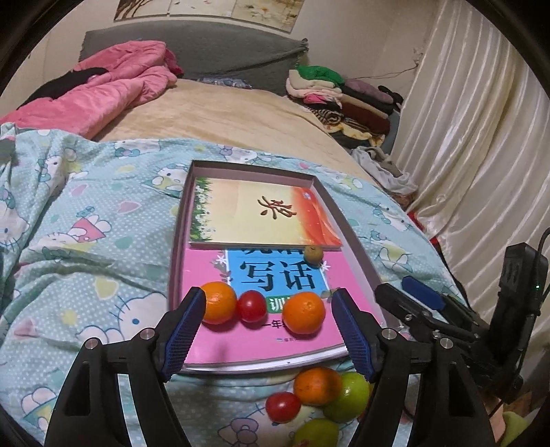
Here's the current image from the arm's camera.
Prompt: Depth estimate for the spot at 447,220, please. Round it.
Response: 42 in from the camera.

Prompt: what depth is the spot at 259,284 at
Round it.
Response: Estimated at 9 in.

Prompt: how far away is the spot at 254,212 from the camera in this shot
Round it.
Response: I'd estimate 11 in.

